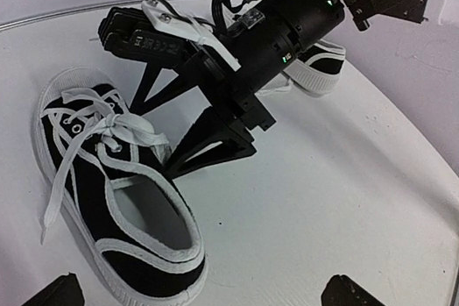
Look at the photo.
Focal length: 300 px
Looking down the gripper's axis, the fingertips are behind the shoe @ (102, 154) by 6.0in.
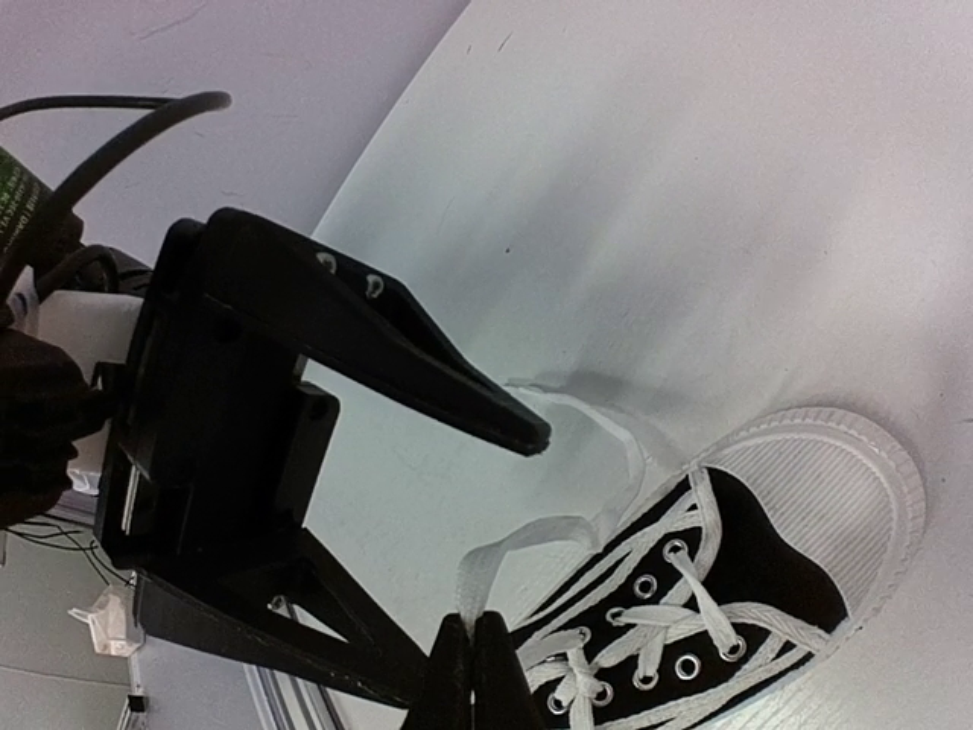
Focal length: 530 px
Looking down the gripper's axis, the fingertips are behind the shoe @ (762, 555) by 1.6in.
